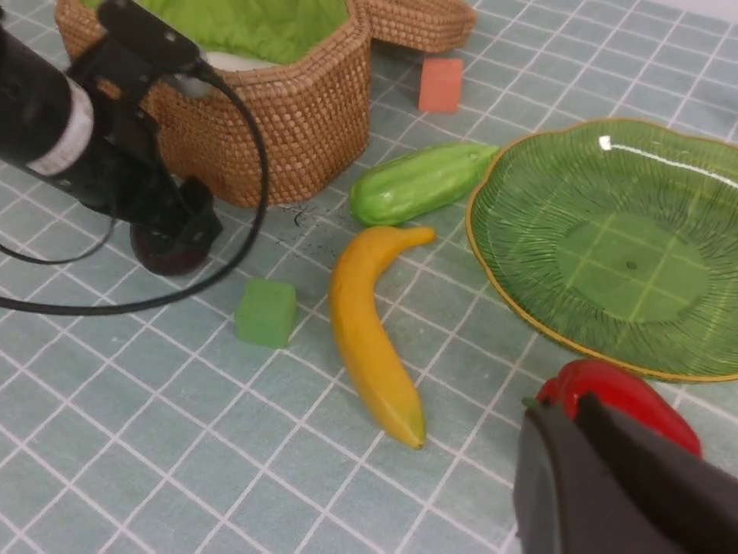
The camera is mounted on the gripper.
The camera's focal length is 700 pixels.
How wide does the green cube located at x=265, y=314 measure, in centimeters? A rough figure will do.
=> 4
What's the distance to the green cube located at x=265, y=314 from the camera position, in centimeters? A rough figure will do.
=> 48
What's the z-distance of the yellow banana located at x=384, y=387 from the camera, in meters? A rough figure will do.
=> 0.44
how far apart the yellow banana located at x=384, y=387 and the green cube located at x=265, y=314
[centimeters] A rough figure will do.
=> 10
